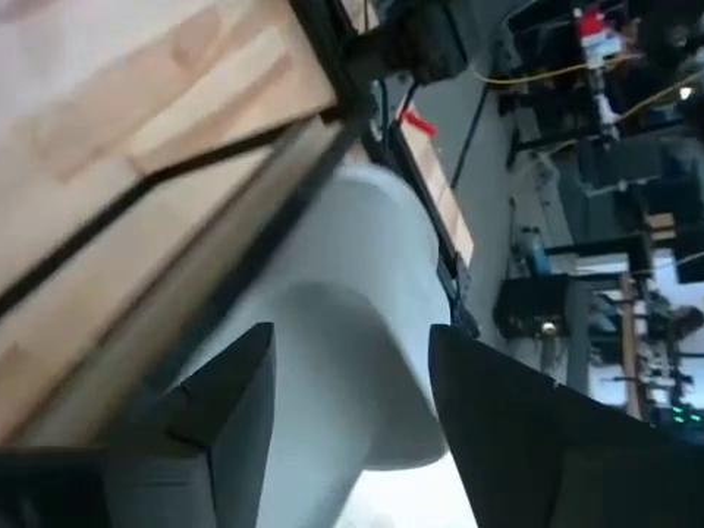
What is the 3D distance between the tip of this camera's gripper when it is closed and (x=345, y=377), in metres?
0.055

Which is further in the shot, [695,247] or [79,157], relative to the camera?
[695,247]

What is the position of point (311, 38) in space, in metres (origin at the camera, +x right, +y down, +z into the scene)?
(-0.044, -0.241, 0.507)

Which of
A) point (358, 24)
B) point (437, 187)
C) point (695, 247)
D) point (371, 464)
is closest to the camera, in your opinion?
point (371, 464)

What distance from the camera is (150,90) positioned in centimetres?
33.0

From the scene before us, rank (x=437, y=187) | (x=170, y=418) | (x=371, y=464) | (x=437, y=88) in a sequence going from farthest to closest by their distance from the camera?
(x=437, y=88), (x=437, y=187), (x=371, y=464), (x=170, y=418)

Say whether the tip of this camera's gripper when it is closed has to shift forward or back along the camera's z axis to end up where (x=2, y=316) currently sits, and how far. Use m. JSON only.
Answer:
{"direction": "forward", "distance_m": 0.127}

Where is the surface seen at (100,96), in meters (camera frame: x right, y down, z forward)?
(-0.164, -0.110, 0.298)

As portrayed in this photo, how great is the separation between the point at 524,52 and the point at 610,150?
1179 millimetres

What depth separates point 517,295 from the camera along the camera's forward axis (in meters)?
3.617

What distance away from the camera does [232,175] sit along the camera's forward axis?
0.388 m

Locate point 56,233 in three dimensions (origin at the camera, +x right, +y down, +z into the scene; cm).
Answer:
(-17.2, -1.8, 26.5)

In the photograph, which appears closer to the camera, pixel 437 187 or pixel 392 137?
pixel 392 137

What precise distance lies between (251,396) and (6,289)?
23.2 cm

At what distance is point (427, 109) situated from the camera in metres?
2.964

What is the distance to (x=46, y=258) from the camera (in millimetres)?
259

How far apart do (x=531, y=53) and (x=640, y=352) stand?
8.312 ft

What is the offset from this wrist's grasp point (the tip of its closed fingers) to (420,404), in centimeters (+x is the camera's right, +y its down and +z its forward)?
(2.0, 2.9, 5.1)

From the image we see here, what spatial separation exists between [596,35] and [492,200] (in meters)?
1.407

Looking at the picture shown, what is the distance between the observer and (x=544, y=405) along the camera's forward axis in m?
0.071

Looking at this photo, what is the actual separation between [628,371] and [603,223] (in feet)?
5.986

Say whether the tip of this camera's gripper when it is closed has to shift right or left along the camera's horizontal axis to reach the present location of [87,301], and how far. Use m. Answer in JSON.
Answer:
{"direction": "left", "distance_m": 0.162}

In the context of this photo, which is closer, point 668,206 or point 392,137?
point 392,137

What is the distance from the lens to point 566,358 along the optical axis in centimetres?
340.4

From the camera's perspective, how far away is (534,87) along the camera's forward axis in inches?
166.83

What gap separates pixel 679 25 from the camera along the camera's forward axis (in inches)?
7.57

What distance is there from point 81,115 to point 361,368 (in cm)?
24.9
